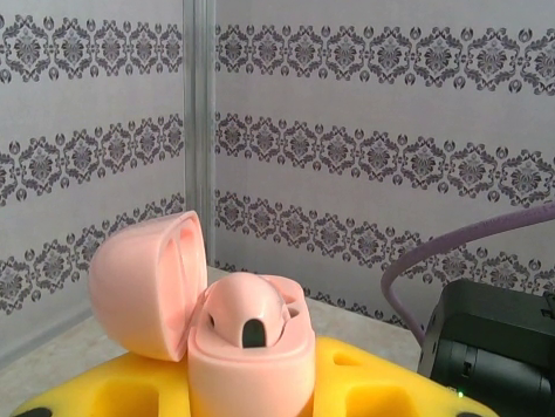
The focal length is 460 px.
the pink charging case near (x=248, y=389) observed depth ... 64 millimeters
the spot at (x=452, y=267)/the spot at (x=280, y=232) closer to camera ... the spot at (x=452, y=267)
the spot at (x=131, y=62) distance from viewpoint ... 618 millimeters
the spot at (x=350, y=20) z-depth ... 600 millimeters
the spot at (x=297, y=18) depth value ... 632 millimeters
